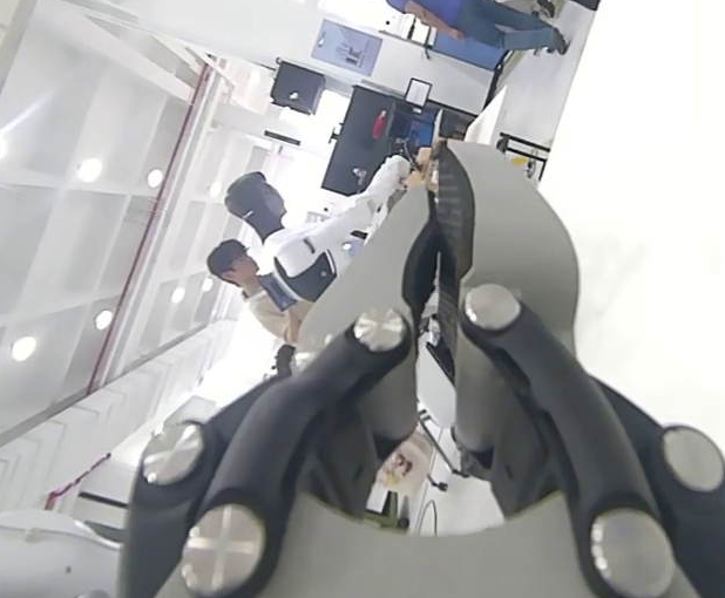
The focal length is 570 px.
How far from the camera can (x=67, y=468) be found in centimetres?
589.0

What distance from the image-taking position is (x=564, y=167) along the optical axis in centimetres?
65.3

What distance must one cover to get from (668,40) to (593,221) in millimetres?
196

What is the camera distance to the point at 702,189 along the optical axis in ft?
1.103

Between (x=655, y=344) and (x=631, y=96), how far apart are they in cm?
28.9

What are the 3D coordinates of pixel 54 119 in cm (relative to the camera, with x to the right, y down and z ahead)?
(-259.7, -160.8, 476.2)

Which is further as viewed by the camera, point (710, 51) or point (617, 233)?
point (617, 233)

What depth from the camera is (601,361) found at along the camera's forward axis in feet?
1.438

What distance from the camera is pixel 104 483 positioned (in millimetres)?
6297

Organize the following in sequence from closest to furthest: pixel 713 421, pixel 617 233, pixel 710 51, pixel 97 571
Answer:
pixel 713 421
pixel 710 51
pixel 617 233
pixel 97 571

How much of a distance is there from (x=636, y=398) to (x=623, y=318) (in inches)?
2.86

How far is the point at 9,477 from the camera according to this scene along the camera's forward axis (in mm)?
5429

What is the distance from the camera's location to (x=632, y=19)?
1.740ft

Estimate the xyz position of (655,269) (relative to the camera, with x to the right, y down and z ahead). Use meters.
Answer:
(0.229, -0.024, 0.380)

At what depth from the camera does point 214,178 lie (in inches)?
242.00

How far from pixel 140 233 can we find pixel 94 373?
154.0cm

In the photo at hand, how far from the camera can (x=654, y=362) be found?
35.5 centimetres

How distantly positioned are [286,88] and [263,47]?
488 millimetres

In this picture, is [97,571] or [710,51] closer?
[710,51]

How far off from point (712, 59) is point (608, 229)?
7.10 inches

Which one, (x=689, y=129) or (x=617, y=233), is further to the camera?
(x=617, y=233)

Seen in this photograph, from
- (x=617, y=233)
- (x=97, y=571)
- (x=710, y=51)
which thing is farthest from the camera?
(x=97, y=571)

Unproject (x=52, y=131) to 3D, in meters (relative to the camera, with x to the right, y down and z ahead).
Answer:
(-2.611, -1.497, 4.781)
